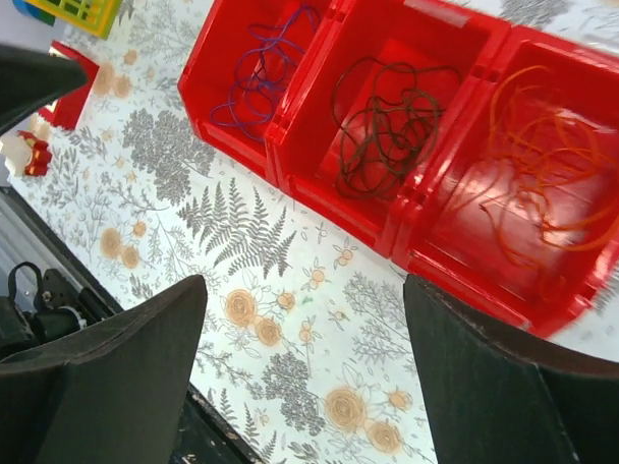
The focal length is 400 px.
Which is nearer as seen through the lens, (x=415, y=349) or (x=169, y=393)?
(x=169, y=393)

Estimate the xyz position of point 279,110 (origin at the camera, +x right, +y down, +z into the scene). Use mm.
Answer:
(-24, -97, 319)

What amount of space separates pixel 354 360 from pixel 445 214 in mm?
157

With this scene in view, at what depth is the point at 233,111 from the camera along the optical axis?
0.413 metres

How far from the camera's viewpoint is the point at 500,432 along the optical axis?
76 millimetres

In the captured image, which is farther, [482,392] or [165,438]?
[165,438]

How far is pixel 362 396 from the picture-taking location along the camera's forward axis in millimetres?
367

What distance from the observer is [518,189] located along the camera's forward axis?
1.027 feet

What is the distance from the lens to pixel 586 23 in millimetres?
297

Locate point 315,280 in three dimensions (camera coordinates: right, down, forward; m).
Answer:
(0.005, 0.047, 0.390)

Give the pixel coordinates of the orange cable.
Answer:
[537, 167]

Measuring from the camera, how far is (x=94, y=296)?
53.3cm

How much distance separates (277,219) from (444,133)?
19.6cm

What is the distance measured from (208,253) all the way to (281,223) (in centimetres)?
9.9

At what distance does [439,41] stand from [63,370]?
0.317 metres

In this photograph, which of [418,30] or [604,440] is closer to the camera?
[604,440]

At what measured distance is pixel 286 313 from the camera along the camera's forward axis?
0.402 metres

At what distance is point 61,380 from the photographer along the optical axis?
0.063 metres
